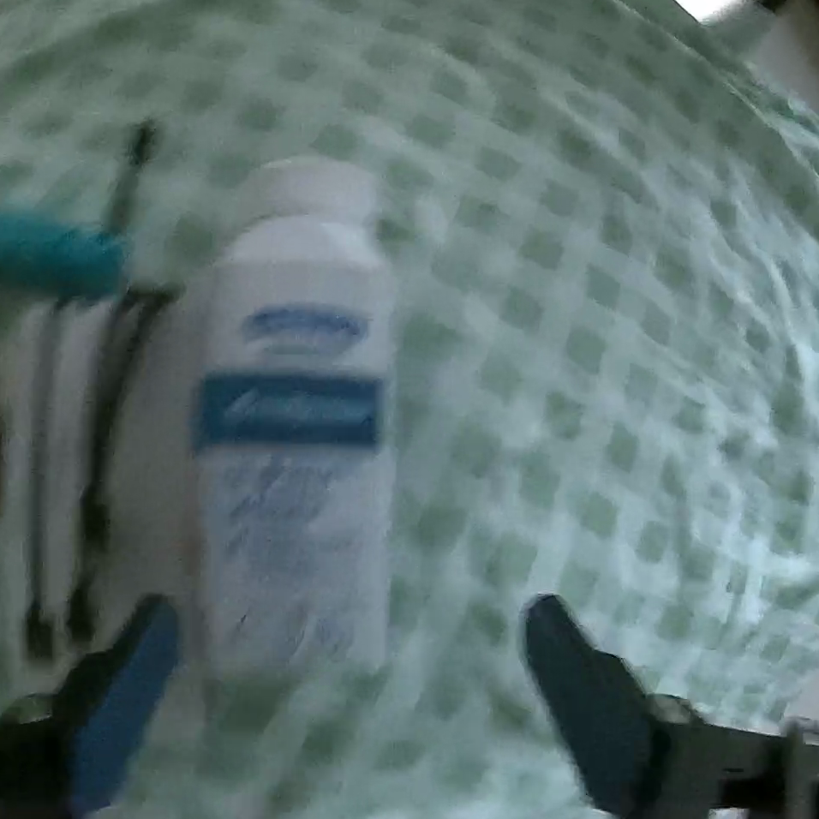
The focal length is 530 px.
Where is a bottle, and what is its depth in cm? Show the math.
Location: (295, 395)
Endpoints: (196, 415), (390, 415)
Span in pixels = 390 - 196 = 194 px
Physical span ≈ 4.2 cm
Depth = focal length * physical span / span in pixels = 530 * 4.2 / 194 = 11.5 cm
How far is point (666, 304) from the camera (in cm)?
16.9
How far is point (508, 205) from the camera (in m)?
0.163
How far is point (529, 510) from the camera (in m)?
0.162
